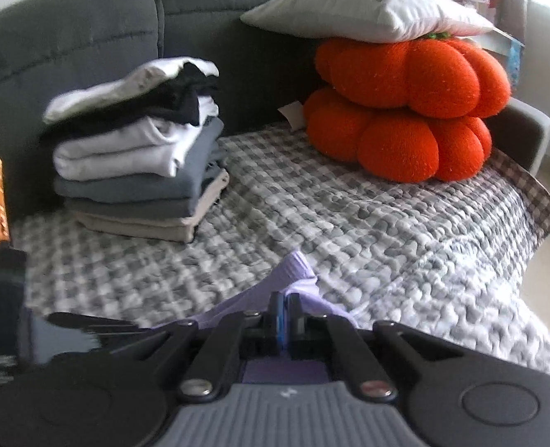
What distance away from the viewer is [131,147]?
298 mm

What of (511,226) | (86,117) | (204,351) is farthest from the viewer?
(511,226)

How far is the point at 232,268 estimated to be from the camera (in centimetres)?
34.5

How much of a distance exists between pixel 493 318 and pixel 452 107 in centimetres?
30.9

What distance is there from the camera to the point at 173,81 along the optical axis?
0.264m

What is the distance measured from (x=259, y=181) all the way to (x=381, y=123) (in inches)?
8.39

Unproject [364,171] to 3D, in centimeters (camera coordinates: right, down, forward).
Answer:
(14.9, -8.7, 49.5)

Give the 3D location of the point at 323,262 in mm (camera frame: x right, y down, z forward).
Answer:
(54, 43, 337)

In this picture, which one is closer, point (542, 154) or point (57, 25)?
point (57, 25)

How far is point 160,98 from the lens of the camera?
27.4 cm

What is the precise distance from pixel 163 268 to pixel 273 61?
1.617 feet

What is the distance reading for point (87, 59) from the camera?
0.430m

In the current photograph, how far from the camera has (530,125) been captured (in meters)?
0.448

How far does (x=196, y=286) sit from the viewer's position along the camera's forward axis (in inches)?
12.73

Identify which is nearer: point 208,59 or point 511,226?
point 511,226

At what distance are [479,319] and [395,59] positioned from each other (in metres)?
0.370

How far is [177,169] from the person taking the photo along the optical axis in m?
0.317

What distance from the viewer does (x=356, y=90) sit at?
1.467 ft

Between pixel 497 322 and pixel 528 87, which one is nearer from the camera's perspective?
pixel 497 322

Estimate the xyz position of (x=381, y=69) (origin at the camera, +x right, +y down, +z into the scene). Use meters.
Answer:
(0.157, -0.230, 0.397)

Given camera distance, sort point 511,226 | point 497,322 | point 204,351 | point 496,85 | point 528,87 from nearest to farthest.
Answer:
point 204,351 → point 497,322 → point 496,85 → point 511,226 → point 528,87

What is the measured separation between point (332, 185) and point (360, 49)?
22.7cm

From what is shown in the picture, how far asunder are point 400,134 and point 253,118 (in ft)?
1.047
